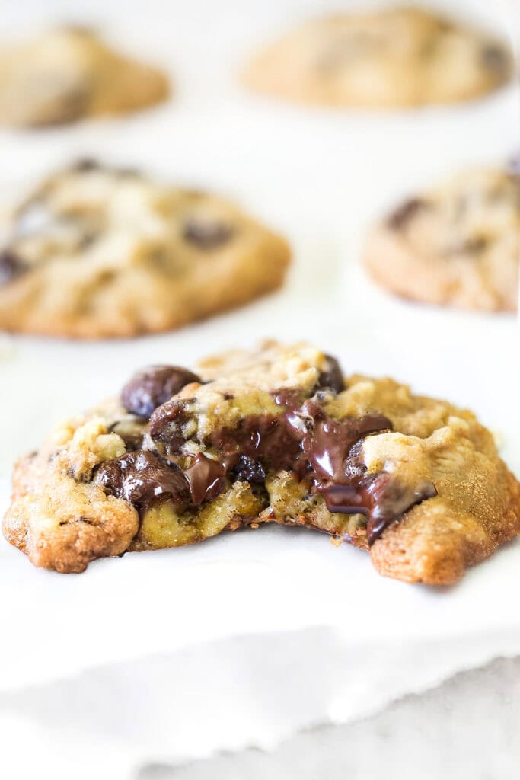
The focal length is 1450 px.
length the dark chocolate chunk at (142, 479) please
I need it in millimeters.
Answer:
14 millimeters
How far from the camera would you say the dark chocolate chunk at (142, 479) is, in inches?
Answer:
8 inches
